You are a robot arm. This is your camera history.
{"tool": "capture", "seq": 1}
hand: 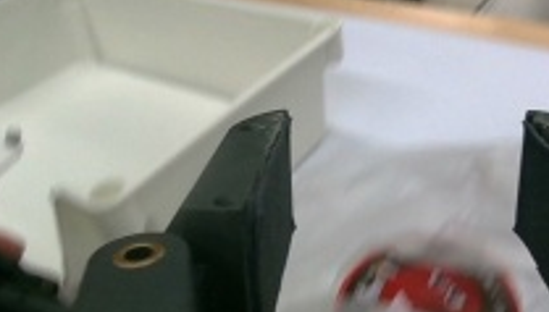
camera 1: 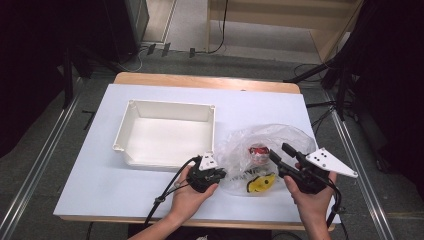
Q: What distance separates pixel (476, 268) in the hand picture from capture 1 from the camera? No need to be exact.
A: about 20 centimetres
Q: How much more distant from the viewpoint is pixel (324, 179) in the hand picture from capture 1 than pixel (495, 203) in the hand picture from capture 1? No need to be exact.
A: about 5 centimetres
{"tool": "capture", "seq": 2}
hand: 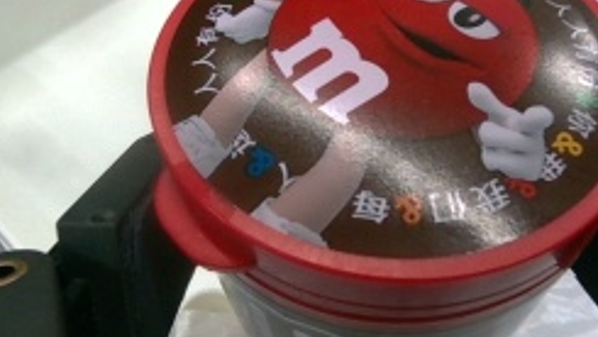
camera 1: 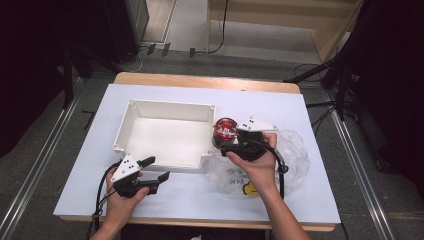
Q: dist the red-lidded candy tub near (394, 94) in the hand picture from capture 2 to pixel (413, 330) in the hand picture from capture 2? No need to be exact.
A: about 3 centimetres
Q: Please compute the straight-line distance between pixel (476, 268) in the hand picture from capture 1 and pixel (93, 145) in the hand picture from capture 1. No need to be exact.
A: about 33 centimetres
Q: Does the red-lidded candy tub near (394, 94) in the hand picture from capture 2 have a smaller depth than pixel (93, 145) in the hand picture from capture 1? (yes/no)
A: yes
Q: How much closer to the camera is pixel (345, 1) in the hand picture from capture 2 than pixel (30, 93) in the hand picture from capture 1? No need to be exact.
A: 44 centimetres
